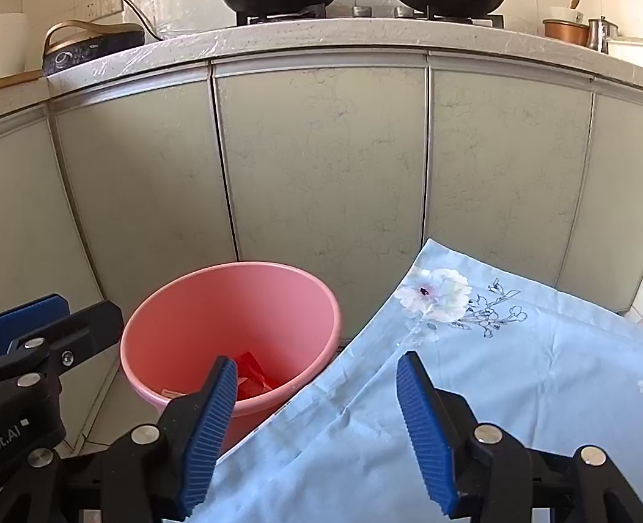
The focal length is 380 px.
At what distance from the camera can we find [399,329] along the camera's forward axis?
1.131 ft

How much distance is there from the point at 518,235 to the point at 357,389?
661 millimetres

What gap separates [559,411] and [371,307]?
62.9 cm

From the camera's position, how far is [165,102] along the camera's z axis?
62.3 centimetres

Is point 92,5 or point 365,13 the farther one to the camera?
point 92,5

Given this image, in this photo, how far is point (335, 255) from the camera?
0.796 meters

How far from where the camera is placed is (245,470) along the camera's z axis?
0.738 ft

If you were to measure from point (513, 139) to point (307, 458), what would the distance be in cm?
69.7

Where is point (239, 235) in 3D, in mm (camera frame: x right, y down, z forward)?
(-170, -55, 770)

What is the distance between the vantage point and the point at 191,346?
434 millimetres

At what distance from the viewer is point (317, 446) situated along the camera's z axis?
24.2cm

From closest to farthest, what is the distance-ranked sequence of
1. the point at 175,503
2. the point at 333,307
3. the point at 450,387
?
the point at 175,503, the point at 450,387, the point at 333,307

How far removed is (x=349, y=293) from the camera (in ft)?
2.781

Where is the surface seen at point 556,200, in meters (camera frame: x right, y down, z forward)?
(0.532, -0.139, 0.726)

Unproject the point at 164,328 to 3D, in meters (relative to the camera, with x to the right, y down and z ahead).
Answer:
(-0.179, 0.075, 0.398)

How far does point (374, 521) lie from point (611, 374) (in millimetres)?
255

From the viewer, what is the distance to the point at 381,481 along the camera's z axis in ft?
0.718

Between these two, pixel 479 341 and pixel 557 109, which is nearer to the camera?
pixel 479 341

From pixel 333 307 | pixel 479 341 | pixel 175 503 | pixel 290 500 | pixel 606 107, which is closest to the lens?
pixel 175 503

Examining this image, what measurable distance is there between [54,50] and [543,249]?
1.272m

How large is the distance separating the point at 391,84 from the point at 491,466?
66.6 centimetres

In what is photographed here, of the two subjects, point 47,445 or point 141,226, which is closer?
point 47,445

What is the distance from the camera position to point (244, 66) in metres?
0.598
